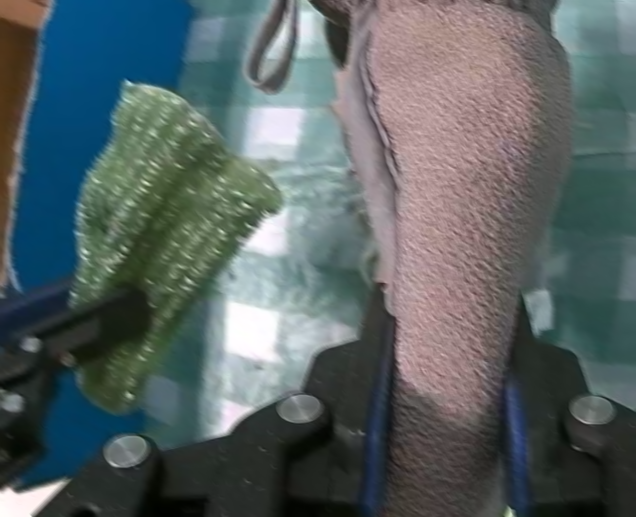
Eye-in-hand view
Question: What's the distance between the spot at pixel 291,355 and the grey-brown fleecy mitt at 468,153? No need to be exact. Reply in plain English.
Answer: Estimated: 9 inches.

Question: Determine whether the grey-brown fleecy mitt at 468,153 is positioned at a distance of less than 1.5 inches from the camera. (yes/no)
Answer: no

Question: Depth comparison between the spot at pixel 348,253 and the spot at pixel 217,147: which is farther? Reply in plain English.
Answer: Probably the spot at pixel 348,253.

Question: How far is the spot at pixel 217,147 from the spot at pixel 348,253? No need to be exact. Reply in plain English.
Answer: Just about 5 inches.

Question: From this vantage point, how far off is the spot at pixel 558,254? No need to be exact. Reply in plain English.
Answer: The depth is 10 inches.

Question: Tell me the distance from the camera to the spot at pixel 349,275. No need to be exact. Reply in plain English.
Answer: The spot at pixel 349,275 sits about 12 inches away.

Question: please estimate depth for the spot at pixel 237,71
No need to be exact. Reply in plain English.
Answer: Depth: 13 inches.

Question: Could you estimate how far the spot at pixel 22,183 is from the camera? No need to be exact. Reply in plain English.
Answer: About 10 inches from the camera.

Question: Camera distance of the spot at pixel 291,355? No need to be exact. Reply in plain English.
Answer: I'd estimate 12 inches.

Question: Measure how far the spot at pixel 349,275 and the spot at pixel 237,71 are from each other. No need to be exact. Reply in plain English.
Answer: It's about 6 inches.

